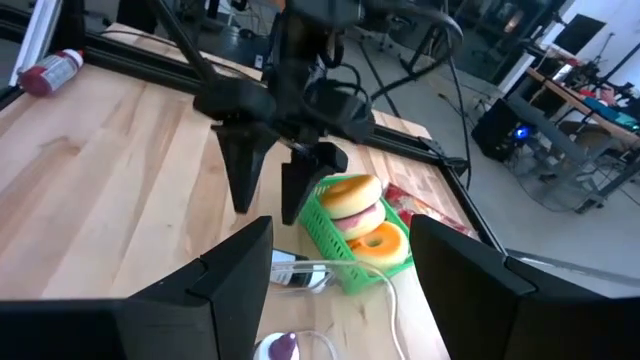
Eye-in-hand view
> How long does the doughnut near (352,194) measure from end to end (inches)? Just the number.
2.9
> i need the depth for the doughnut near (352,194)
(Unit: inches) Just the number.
15.5
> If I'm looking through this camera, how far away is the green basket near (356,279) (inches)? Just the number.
14.3
